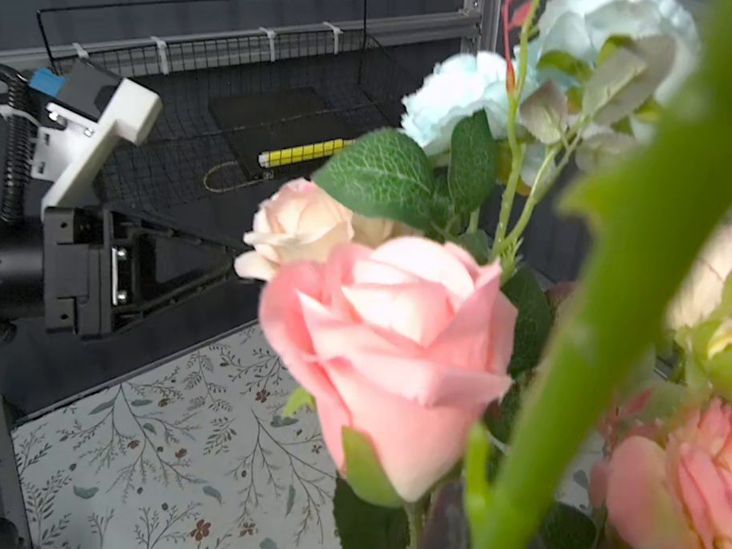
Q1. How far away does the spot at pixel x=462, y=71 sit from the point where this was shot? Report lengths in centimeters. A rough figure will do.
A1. The camera is 21 centimeters from the spot at pixel x=462, y=71.

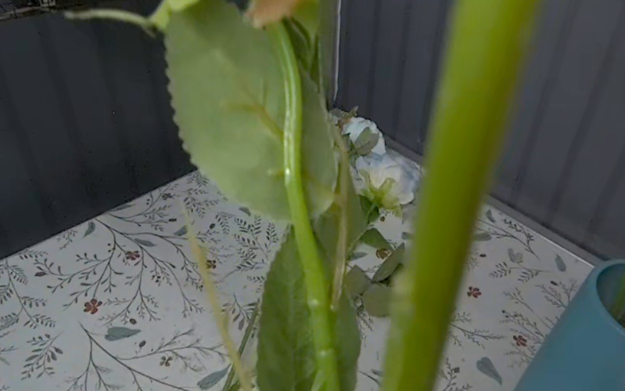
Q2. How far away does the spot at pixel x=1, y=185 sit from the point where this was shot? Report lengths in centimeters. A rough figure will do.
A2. The camera is 65 centimeters from the spot at pixel x=1, y=185.

